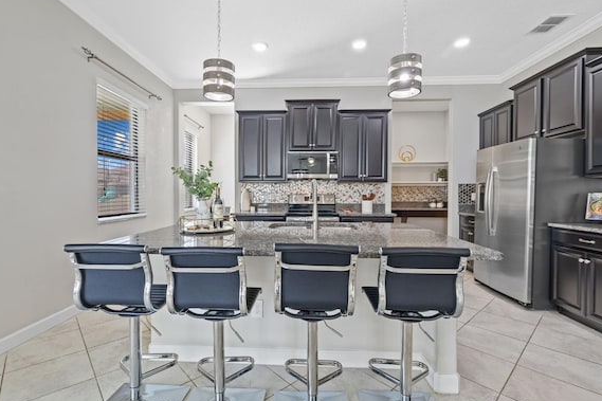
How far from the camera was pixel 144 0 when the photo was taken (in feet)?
9.63

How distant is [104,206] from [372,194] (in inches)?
149

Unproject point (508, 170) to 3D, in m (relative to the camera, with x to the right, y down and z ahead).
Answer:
(2.32, -0.33, 3.53)

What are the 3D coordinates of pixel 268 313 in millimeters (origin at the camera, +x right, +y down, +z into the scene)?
(-232, 793, 2154)

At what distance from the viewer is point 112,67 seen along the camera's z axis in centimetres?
348

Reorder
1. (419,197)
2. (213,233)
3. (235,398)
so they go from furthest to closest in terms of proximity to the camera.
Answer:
(419,197), (213,233), (235,398)

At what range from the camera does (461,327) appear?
2862 millimetres

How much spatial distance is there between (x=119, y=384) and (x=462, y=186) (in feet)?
16.3

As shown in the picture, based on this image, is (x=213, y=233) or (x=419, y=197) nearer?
(x=213, y=233)

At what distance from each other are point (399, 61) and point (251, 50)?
98.8 inches

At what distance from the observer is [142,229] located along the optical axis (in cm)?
419

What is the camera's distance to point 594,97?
298cm

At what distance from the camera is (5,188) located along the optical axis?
2274 mm

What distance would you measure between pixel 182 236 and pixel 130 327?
620 mm

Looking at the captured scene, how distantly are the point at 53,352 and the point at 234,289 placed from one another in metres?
1.95

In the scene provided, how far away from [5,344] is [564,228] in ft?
16.2

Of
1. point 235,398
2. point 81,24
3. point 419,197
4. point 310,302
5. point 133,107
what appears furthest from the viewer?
point 419,197

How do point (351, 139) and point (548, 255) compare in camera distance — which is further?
point (351, 139)

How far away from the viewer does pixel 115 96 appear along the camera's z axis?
12.1 ft

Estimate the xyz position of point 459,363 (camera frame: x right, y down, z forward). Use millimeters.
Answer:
(1132, 1166, 2249)

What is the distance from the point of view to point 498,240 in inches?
145

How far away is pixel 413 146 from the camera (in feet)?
21.5

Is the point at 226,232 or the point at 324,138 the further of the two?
the point at 324,138
